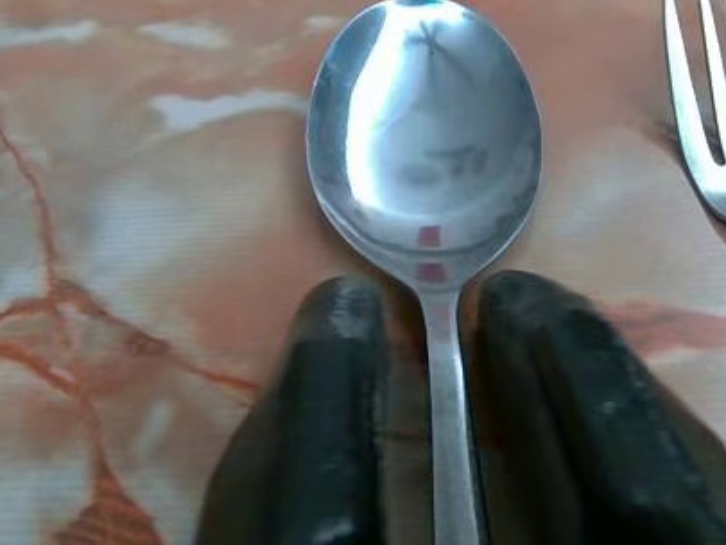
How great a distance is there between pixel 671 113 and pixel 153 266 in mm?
99

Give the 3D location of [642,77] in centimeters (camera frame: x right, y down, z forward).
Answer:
(5.5, -3.9, 14.2)

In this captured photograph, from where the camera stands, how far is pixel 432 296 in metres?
0.110

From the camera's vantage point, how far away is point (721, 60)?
5.58 inches

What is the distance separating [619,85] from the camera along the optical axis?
141mm

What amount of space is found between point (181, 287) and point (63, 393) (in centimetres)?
2.4

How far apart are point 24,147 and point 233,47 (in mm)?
50

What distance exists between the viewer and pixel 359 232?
0.120 meters

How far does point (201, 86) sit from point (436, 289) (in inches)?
2.95

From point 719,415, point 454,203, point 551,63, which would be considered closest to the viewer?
point 719,415

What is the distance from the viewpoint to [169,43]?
16.4cm

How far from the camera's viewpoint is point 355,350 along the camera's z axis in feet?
0.284

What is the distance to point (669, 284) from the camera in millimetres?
113

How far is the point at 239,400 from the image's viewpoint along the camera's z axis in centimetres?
10.8

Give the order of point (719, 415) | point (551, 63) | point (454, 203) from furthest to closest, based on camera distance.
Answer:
point (551, 63)
point (454, 203)
point (719, 415)

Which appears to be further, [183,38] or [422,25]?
[183,38]

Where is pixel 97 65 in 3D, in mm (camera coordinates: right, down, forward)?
(-60, -47, 161)

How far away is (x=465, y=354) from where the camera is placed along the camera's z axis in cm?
10.9

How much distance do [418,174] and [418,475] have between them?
0.051m

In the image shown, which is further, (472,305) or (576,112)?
(576,112)

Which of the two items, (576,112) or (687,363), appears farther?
(576,112)

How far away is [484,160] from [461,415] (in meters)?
0.048

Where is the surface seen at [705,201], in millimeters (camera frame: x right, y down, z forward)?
(57, -12, 122)
